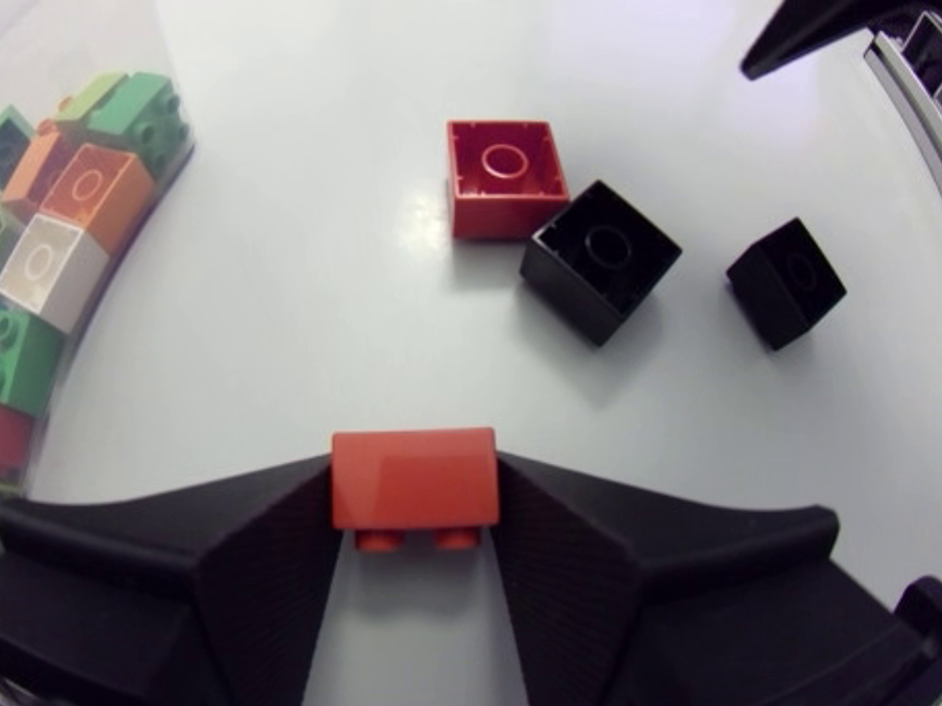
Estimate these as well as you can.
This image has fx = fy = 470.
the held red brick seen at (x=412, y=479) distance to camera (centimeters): 8
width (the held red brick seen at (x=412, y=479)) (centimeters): 2
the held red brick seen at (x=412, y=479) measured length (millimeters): 32
